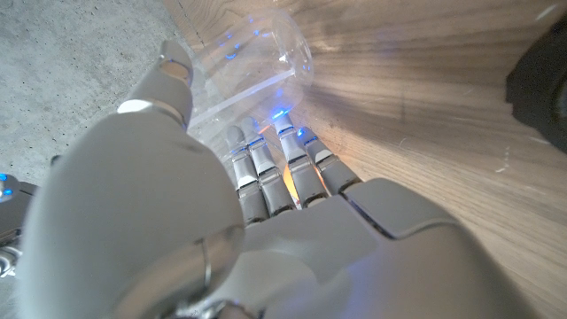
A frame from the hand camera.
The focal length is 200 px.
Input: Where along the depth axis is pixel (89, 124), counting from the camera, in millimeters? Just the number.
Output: 652
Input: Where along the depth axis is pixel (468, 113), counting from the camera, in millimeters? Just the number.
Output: 109
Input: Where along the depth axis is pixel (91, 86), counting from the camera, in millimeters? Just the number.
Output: 620
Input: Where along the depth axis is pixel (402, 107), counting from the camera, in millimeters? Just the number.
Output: 141
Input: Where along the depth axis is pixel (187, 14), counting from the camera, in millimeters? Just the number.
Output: 467
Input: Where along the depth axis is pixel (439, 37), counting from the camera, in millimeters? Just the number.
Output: 99
